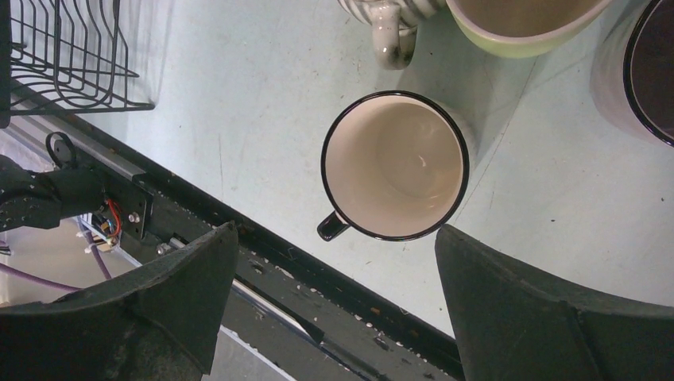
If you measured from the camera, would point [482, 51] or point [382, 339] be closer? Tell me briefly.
Point [482, 51] is nearer.
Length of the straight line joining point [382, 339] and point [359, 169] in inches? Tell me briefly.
Close to 7.2 inches.
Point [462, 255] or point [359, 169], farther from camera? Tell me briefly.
Point [359, 169], it's more distant.
